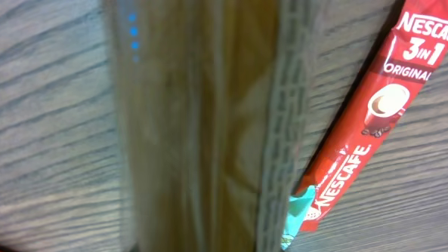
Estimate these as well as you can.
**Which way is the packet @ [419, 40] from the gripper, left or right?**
Right

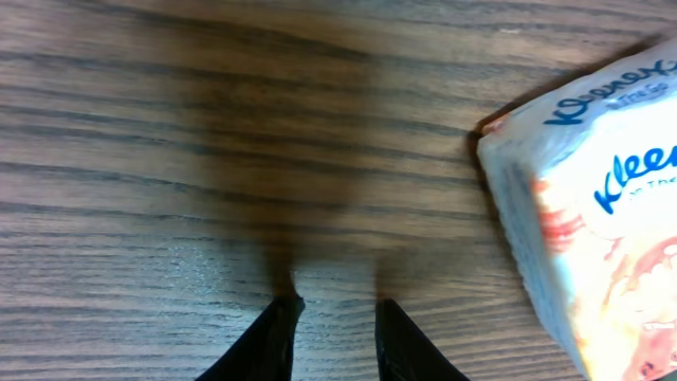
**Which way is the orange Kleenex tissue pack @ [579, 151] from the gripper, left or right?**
Right

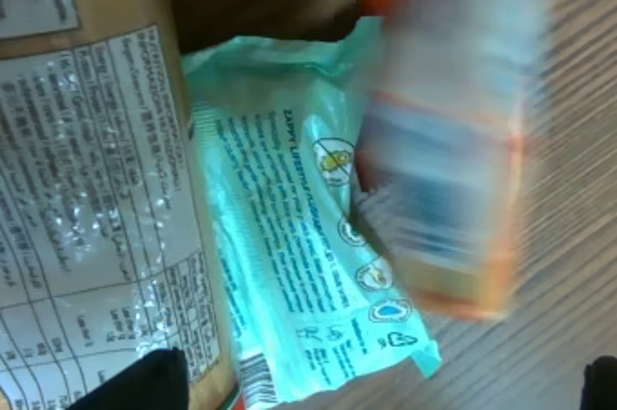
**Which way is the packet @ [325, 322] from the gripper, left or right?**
Left

